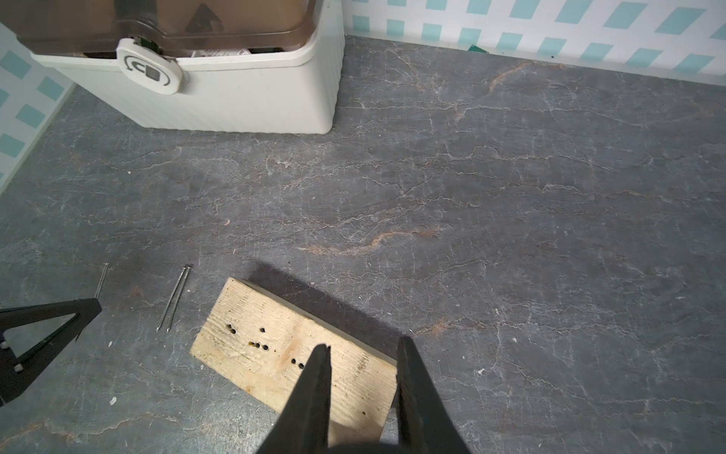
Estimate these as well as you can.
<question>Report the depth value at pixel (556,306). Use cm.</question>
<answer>Somewhere near 28 centimeters.</answer>
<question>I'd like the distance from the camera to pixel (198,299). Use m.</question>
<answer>Depth: 0.32 meters.</answer>
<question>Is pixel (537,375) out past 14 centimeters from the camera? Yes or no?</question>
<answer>yes</answer>
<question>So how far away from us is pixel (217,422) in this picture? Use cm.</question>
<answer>Pixel (217,422) sits about 27 centimeters away.</answer>
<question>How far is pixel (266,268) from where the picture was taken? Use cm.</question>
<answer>The depth is 32 centimeters.</answer>
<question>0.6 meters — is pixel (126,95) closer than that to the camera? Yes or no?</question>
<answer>yes</answer>
